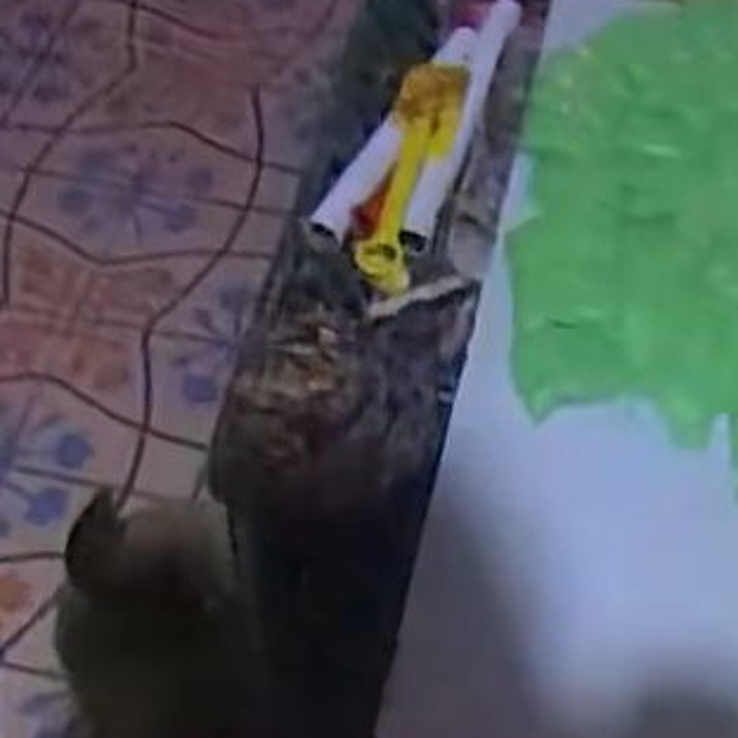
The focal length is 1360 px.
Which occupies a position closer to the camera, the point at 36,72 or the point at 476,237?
the point at 476,237

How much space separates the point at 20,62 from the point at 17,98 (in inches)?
3.09

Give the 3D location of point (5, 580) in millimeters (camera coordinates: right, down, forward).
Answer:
(-417, 244, 1581)

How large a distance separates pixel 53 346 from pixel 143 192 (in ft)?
0.895

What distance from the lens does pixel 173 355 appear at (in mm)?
1813

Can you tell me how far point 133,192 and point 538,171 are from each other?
1.349 m

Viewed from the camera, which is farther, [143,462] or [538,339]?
[143,462]

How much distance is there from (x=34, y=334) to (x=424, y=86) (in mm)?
1057

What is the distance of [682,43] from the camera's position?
74.2 cm

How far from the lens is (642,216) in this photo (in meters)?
0.673

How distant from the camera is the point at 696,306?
2.091 feet

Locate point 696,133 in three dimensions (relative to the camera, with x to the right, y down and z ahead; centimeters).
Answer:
(16.8, -12.1, 69.7)

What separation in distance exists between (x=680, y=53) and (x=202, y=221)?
49.62 inches

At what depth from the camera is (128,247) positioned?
6.329ft

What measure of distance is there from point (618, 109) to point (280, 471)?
0.905ft

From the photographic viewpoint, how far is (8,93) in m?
2.233

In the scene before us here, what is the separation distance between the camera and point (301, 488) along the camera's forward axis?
796 millimetres

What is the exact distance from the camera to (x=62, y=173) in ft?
6.785

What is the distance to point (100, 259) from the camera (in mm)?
1928

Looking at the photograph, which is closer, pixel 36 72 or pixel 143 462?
pixel 143 462

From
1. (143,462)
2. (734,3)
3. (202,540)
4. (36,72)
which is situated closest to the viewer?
(734,3)

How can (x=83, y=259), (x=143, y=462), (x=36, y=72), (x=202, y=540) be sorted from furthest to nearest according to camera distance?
1. (x=36, y=72)
2. (x=83, y=259)
3. (x=143, y=462)
4. (x=202, y=540)

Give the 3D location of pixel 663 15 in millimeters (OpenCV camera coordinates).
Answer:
(168, -201, 776)
